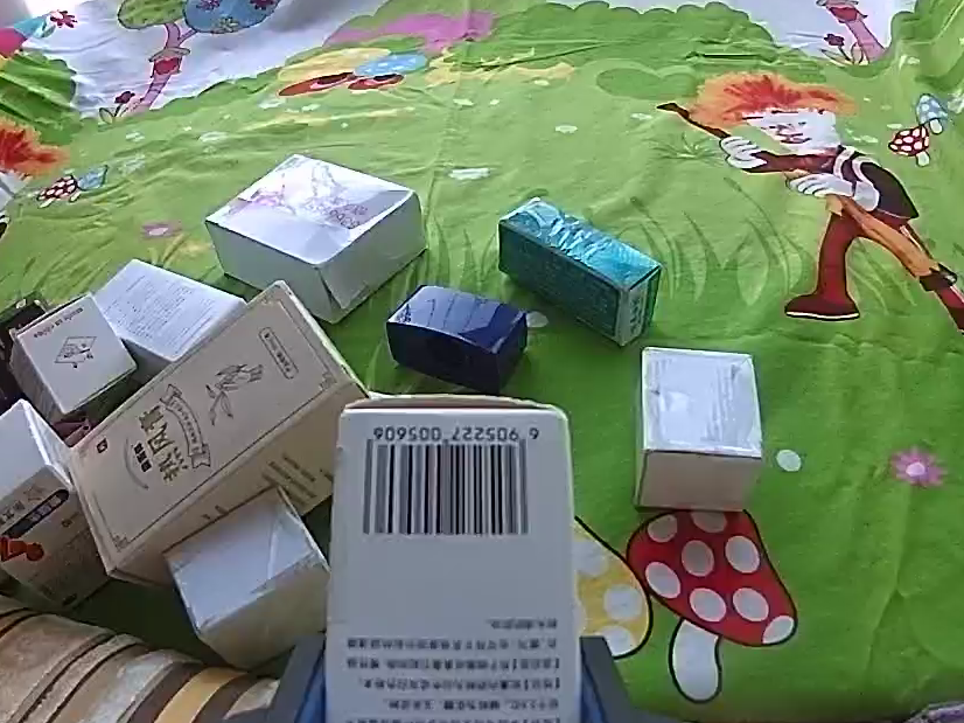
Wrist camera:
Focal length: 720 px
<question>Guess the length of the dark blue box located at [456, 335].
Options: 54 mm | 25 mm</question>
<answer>54 mm</answer>
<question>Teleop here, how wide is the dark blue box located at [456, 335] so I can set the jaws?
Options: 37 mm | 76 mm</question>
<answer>37 mm</answer>
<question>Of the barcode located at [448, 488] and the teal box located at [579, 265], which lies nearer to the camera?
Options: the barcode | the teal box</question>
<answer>the barcode</answer>
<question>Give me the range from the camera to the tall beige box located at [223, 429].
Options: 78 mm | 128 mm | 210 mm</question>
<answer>210 mm</answer>
